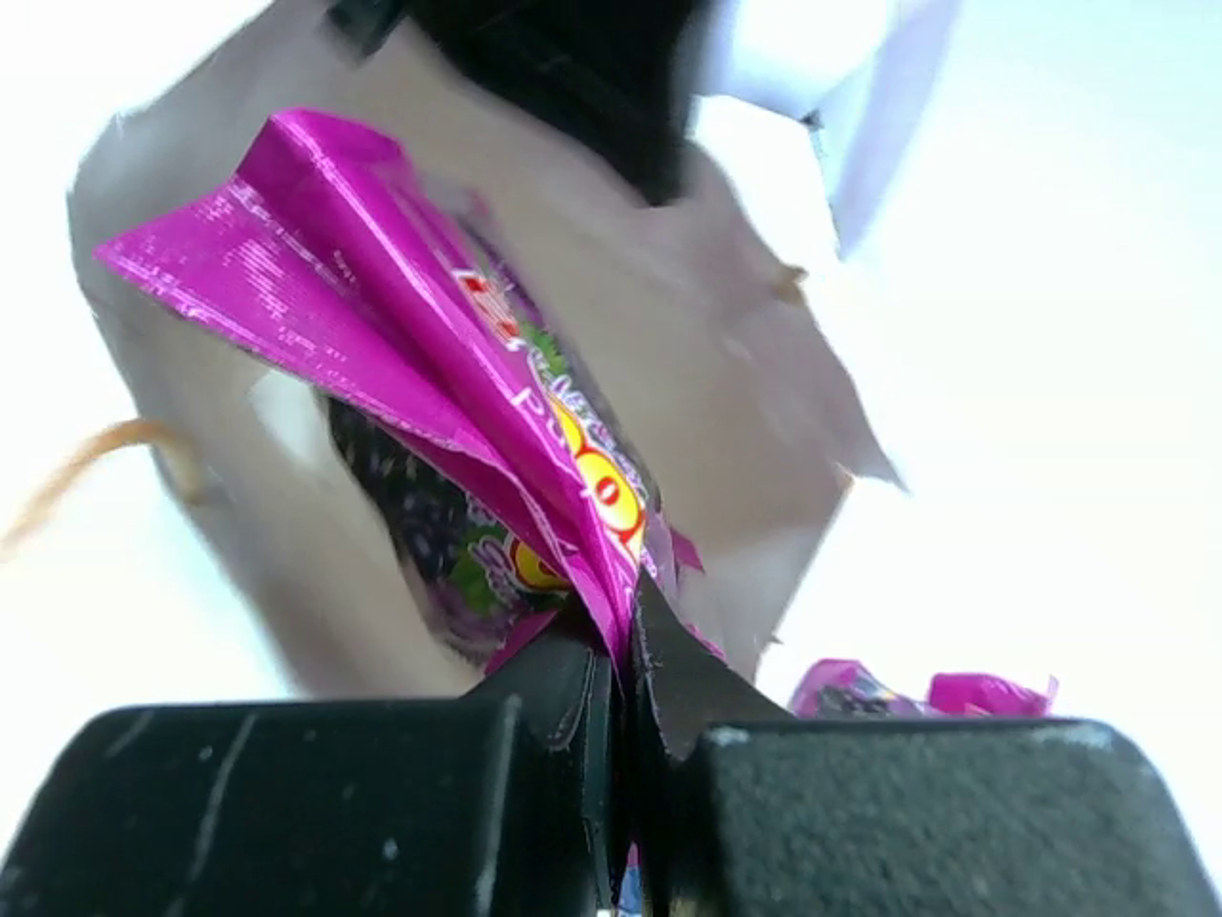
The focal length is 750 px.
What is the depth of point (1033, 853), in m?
0.030
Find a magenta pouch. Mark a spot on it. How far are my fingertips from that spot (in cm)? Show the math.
Where the fingertips would meet: at (619, 561), depth ≈ 14.9 cm
Magenta pouch: at (358, 272), depth ≈ 11.3 cm
Forward = object depth - fingertip depth = 11.3 - 14.9 = -3.6 cm
Right of the fingertips ≈ -3.9 cm
Down from the fingertips ≈ -4.8 cm
Distance = √(forward² + right² + down²) = √((-3.6)² + (-3.9)² + (-4.8)²) = 7.2 cm
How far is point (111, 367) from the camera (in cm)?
37.8
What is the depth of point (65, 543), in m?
0.345
